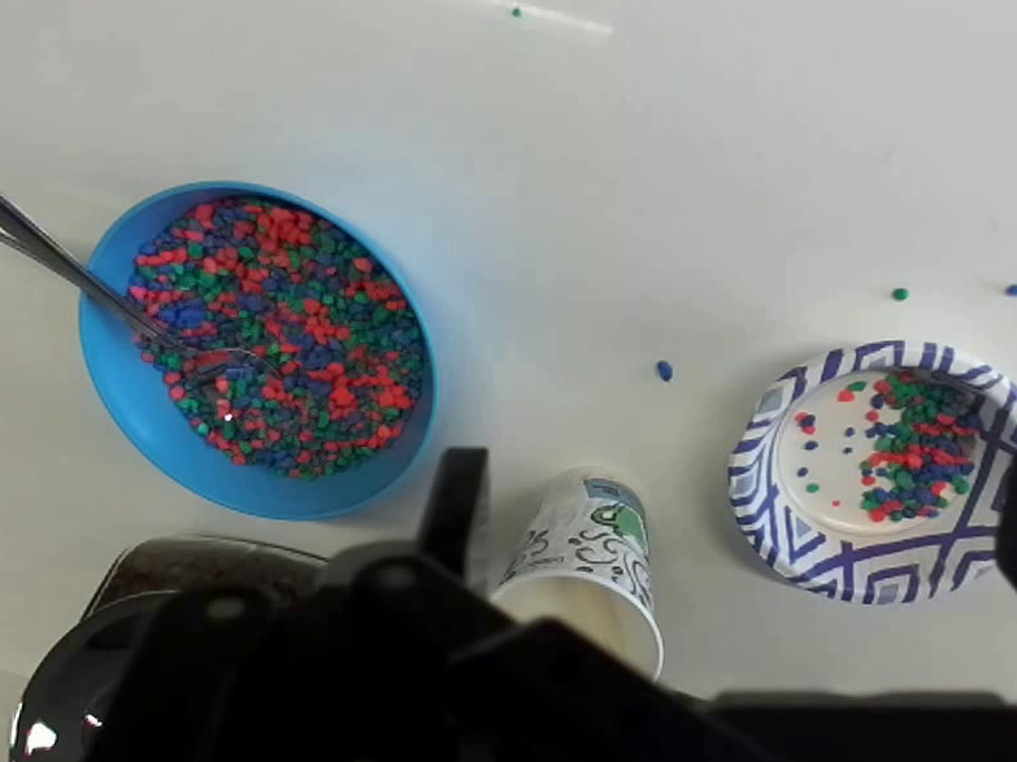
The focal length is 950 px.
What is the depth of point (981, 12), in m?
0.400
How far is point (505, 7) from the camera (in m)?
0.425
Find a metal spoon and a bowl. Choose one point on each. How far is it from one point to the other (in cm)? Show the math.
Metal spoon: at (33, 238), depth ≈ 42.2 cm
Bowl: at (130, 381), depth ≈ 48.4 cm
Offset across the image ≈ 6.4 cm
Depth offset = 48.4 - 42.2 = 6.2 cm
Distance = sqrt(offset across the image^2 + depth offset^2) = sqrt(6.4^2 + 6.2^2) = 8.9 cm
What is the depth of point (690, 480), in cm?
52.5
